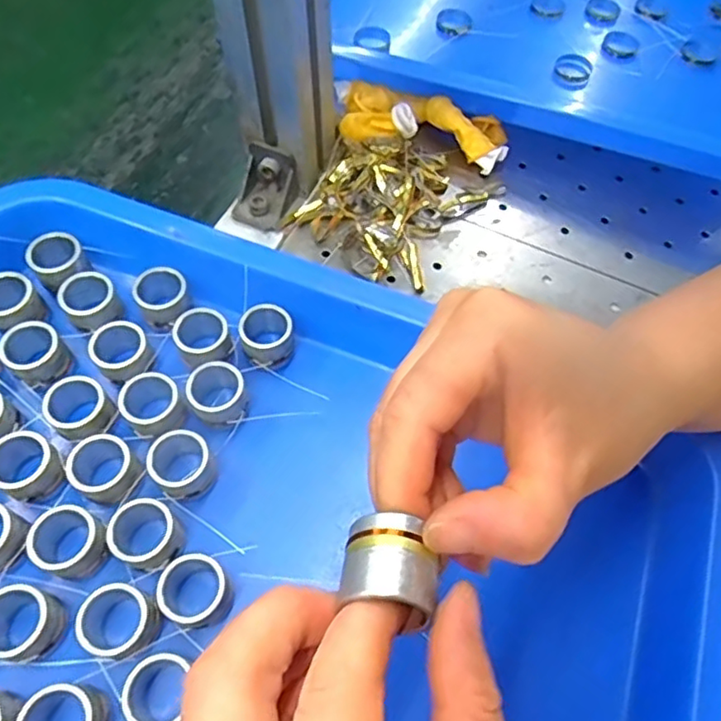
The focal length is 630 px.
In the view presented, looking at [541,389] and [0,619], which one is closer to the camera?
[541,389]

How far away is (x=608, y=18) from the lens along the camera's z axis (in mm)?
467

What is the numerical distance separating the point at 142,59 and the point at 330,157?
17.1 centimetres

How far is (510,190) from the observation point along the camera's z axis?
38.0 cm

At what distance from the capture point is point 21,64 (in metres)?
0.45

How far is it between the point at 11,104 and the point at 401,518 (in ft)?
1.35

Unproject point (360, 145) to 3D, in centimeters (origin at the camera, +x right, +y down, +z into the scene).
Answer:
(0.0, -13.0, 38.0)

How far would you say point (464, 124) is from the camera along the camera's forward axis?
0.38 meters

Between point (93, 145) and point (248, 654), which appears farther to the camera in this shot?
point (93, 145)

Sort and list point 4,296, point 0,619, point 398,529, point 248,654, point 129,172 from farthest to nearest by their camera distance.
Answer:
1. point 129,172
2. point 4,296
3. point 0,619
4. point 398,529
5. point 248,654

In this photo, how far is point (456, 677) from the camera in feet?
0.46

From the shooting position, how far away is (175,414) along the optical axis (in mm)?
291

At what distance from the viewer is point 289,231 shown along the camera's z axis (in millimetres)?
360

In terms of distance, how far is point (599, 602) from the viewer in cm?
27.4

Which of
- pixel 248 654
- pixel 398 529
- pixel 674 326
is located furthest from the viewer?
pixel 674 326

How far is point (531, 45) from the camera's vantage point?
17.20 inches

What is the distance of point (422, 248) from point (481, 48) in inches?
7.22

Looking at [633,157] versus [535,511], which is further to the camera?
[633,157]

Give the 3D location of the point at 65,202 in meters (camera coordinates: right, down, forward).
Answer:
(-0.144, -0.078, 0.315)

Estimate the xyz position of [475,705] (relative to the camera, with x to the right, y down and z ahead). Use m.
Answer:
(0.026, 0.077, 0.139)

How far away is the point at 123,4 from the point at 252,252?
0.978ft

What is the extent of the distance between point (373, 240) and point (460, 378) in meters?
0.18

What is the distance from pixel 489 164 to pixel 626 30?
191 mm
